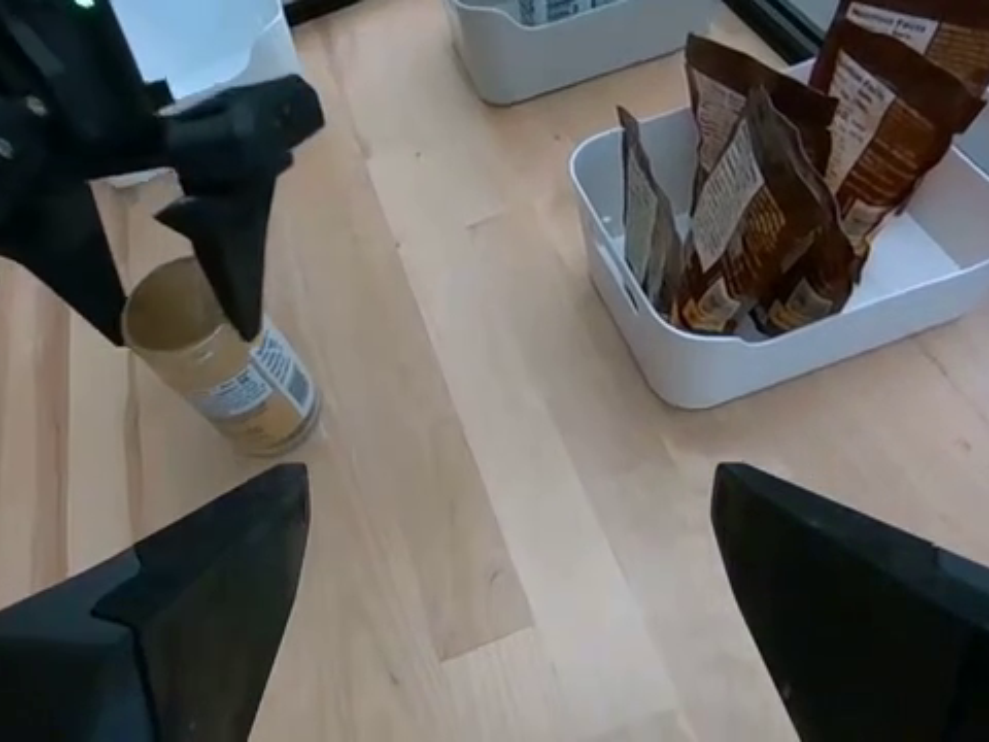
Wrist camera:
From the fingertips, how far forward (along the gripper axis) is the white tray at column 973, row 223? Use meters. Just the number.
=> 0.246
Before approaching the white tray at column 973, row 223, how far must I move horizontally and vertically to be lined up? Use meters. Just the number. Positive means right and down.
=> (+0.256, -0.010)
